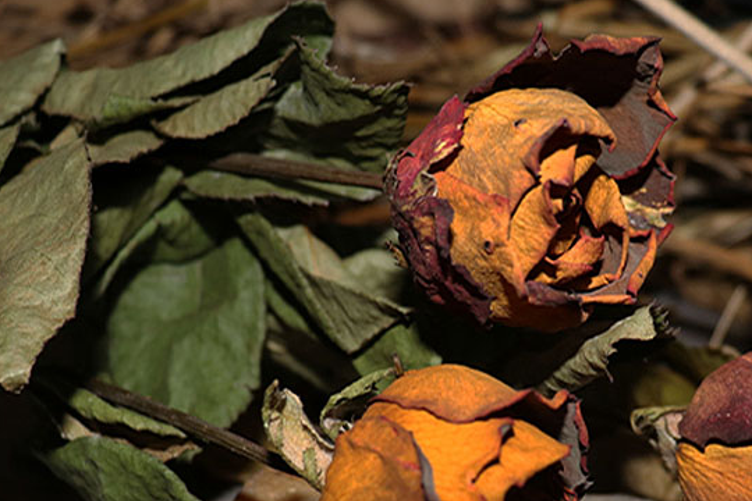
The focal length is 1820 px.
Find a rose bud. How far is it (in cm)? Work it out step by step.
Position in the image: (539, 187)
Opposite edges: (439, 304), (656, 42)
Apparent span = √((656 − 439)² + (304 − 42)²) = 340 px
Actual span ≈ 5.7 cm
Depth = focal length × actual span ÷ apparent span = 1820 × 5.7 ÷ 340 = 30.5 cm
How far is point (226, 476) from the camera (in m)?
0.388
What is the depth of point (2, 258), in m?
0.322
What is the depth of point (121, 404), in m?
0.337
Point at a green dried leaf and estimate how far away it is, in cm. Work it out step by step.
Position in the image: (183, 67)
Opposite edges: (49, 112), (327, 17)
Apparent span = √((327 − 49)² + (112 − 17)²) = 294 px
Actual span ≈ 5.6 cm
Depth = focal length × actual span ÷ apparent span = 1820 × 5.6 ÷ 294 = 34.7 cm
